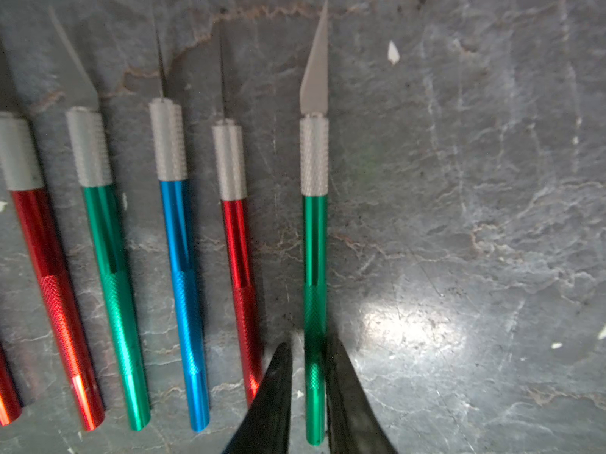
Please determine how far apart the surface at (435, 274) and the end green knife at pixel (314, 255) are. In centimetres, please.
4.1 cm
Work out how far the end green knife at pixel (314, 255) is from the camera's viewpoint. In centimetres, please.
8.1 cm
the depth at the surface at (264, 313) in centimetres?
9.4 cm
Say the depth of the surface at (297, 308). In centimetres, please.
9.3 cm
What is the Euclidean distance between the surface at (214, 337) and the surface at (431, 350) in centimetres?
8.1 cm
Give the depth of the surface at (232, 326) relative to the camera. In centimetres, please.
9.7 cm
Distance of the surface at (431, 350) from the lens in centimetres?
9.4 cm
